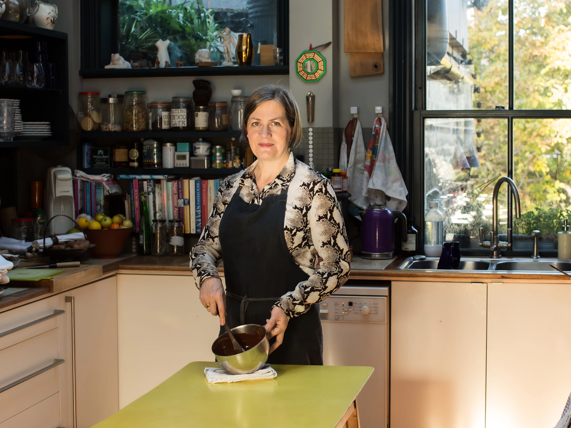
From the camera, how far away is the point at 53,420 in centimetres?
253

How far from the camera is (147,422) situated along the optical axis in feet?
4.49

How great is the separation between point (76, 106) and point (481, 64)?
228 centimetres

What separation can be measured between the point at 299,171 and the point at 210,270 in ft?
1.35

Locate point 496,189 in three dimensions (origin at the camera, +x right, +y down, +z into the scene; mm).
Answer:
(1098, -130, 3223)

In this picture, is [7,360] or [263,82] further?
[263,82]

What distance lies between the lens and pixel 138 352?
3.04 m

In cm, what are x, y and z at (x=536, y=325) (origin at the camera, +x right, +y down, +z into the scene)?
(109, 48, 269)

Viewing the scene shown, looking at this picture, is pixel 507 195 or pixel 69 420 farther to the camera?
pixel 507 195

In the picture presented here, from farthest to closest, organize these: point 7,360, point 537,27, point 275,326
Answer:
point 537,27, point 7,360, point 275,326

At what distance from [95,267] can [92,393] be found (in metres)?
0.57

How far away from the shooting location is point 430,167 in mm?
3451

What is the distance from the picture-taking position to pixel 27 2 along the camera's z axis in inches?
116

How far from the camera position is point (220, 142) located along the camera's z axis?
349cm

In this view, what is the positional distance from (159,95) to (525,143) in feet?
6.71

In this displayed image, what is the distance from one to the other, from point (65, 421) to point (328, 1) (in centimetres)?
238

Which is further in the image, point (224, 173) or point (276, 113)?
point (224, 173)

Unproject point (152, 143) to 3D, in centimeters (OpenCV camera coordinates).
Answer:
(-74, -39, 346)

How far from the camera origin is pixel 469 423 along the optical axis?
2.77 m

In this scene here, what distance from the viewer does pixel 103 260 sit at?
10.2 ft

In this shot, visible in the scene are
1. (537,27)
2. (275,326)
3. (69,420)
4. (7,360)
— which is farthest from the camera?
(537,27)

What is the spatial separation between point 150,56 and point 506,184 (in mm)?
2127

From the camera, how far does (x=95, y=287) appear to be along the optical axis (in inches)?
112
